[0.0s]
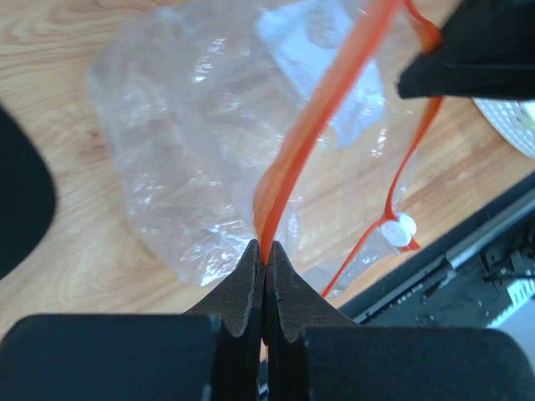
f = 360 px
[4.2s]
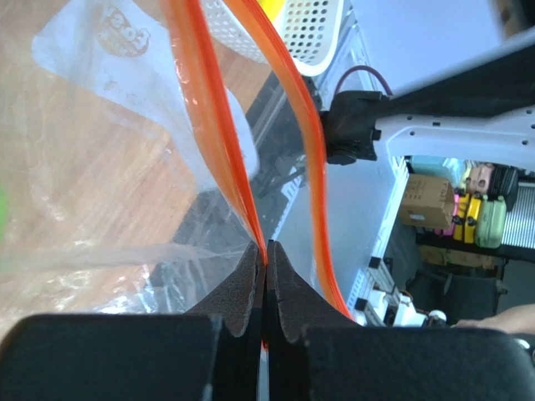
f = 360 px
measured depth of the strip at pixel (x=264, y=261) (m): 0.118
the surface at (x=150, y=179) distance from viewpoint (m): 0.358
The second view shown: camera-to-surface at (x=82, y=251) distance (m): 0.317
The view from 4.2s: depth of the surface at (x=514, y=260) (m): 3.662
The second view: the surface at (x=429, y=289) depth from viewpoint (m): 2.862
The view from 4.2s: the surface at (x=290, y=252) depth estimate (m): 0.589
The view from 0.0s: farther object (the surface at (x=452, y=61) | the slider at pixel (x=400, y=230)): slider at pixel (x=400, y=230)
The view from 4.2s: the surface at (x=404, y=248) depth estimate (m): 3.652
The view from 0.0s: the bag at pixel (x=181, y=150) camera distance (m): 0.330
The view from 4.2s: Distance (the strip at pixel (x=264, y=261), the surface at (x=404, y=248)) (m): 3.824
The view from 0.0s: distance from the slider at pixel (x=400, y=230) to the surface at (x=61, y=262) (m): 0.354
